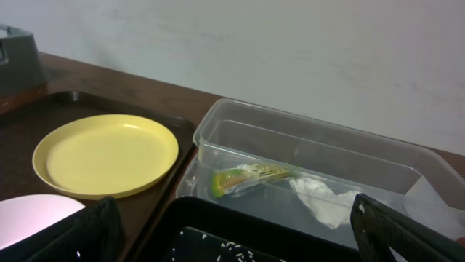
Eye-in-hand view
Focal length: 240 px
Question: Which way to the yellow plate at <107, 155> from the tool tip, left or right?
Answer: I'd say left.

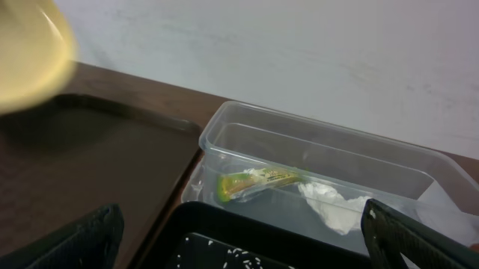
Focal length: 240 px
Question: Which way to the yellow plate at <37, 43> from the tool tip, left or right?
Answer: I'd say left.

